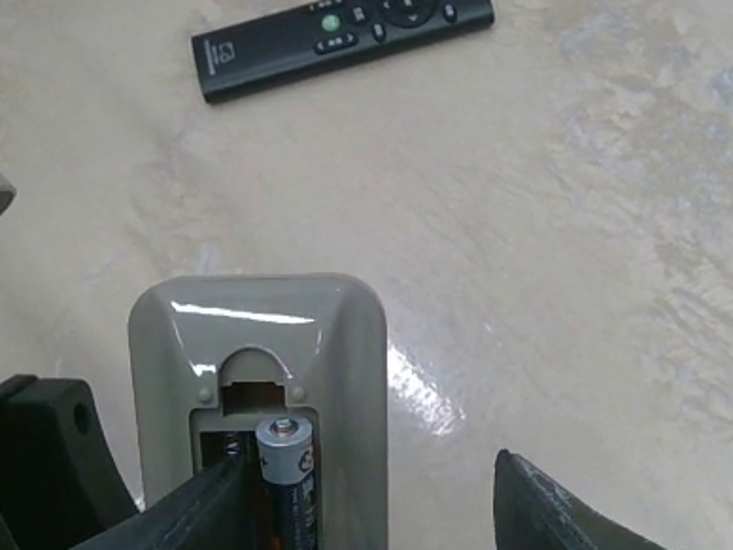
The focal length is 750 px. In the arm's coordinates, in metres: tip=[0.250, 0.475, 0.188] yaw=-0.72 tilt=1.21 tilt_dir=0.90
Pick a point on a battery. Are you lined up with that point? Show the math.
Battery: pixel (288, 435)
Spot straight below the gripper: (365, 469)
Error right in the picture ≈ -0.012 m
Error up in the picture ≈ 0.003 m
Picture right, in the arm's axes = (cos(yaw), sin(yaw)) = (cos(-0.72), sin(-0.72)) = (0.752, -0.659)
Picture up, in the arm's axes = (-sin(yaw), cos(yaw)) = (0.659, 0.752)
Move = error right * picture right + error up * picture up = -0.012 * (0.752, -0.659) + 0.003 * (0.659, 0.752) = (-0.007, 0.010) m
Target = tip + move = (0.250, 0.475) + (-0.007, 0.010) = (0.243, 0.485) m
Distance to move = sqrt((-0.007)^2 + 0.010^2) = 0.012 m
Lined up (within 0.02 m)? 0.012 < 0.02, so yes
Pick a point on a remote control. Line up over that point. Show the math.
Remote control: pixel (426, 8)
Spot straight below the gripper: (365, 469)
Error right in the picture ≈ 0.011 m
Error up in the picture ≈ 0.259 m
Picture right, in the arm's axes = (cos(yaw), sin(yaw)) = (cos(-0.72), sin(-0.72)) = (0.752, -0.659)
Picture up, in the arm's axes = (-sin(yaw), cos(yaw)) = (0.659, 0.752)
Move = error right * picture right + error up * picture up = 0.011 * (0.752, -0.659) + 0.259 * (0.659, 0.752) = (0.179, 0.188) m
Target = tip + move = (0.250, 0.475) + (0.179, 0.188) = (0.429, 0.663) m
Distance to move = sqrt(0.179^2 + 0.188^2) = 0.260 m
Lined up to begin with (within 0.02 m)? 0.260 >= 0.02, so no
